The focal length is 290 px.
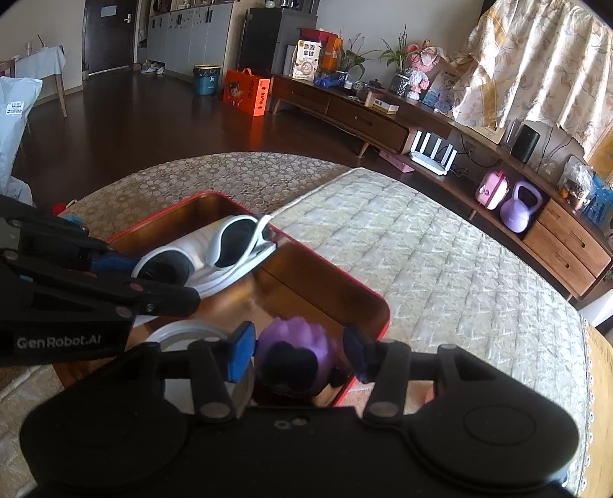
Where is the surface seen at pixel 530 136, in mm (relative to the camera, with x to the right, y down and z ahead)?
(1262, -686, 1071)

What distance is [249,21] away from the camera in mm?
1701

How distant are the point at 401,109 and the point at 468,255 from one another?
147.1 centimetres

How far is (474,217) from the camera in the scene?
148.3 cm

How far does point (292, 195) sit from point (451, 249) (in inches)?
9.13

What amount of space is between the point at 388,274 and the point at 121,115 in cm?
249.2

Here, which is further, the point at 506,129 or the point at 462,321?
the point at 506,129

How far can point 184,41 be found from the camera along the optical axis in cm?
236.0

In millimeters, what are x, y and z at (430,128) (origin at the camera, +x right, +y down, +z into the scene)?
(752, -773, 1412)

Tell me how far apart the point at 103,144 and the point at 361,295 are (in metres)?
1.98

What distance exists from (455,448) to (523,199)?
1607 millimetres

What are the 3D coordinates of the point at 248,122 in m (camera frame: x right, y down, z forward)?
(-0.385, -1.014, 1.875)

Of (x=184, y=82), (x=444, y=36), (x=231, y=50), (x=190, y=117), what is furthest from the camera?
(x=184, y=82)

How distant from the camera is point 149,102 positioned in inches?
80.06

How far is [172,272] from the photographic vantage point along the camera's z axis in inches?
6.41

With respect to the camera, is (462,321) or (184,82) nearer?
(462,321)

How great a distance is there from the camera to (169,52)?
2658 millimetres

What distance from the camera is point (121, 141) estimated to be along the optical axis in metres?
1.46

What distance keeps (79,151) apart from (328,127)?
5.939 ft

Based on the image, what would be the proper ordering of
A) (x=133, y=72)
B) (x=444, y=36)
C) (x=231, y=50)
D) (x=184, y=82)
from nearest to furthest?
(x=444, y=36), (x=231, y=50), (x=184, y=82), (x=133, y=72)

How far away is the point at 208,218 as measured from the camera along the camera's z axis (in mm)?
244

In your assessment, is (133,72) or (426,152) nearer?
(426,152)

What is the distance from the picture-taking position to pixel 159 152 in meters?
1.41
